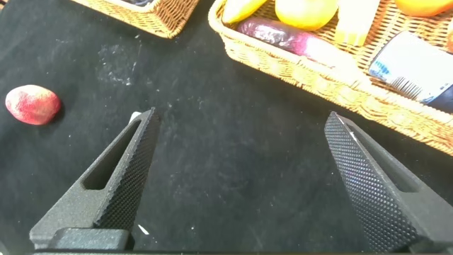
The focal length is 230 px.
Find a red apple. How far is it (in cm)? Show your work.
Pixel: (32, 102)
Endpoints: (26, 123), (38, 86)
Size in pixels = sqrt((38 - 26)**2 + (123 - 86)**2) = 39 px
Actual size ~ 6.7 cm
Distance from the camera = focal length * actual size / size in pixels = 230 * 6.7 / 39 = 39.5 cm
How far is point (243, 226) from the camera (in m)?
0.27
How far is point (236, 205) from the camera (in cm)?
28.1
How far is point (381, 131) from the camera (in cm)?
24.9
